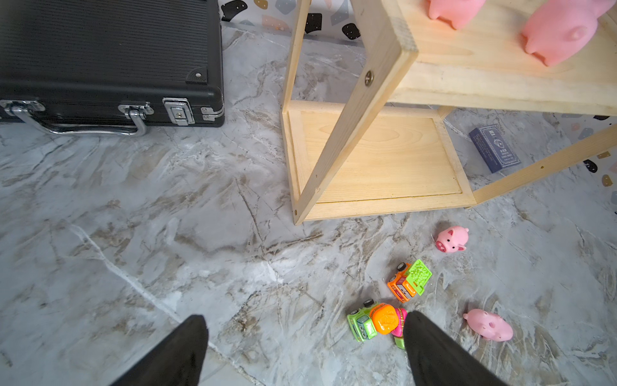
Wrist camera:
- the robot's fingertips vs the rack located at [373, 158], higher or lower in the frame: lower
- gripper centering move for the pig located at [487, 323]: right: 236 millimetres, down: 170 millimetres
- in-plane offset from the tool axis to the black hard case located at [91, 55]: left: 239 millimetres, up: 115 millimetres
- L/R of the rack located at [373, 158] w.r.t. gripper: right
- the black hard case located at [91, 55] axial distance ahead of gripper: 223 millimetres
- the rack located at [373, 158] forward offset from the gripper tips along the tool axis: 264 millimetres
